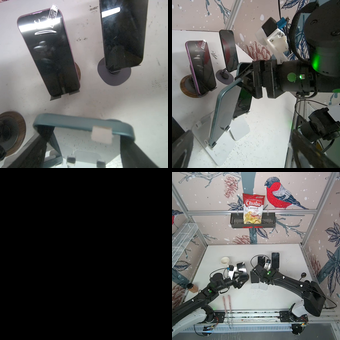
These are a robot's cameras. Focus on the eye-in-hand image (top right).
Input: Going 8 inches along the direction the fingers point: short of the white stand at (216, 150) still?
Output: no
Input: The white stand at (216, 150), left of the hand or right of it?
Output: left
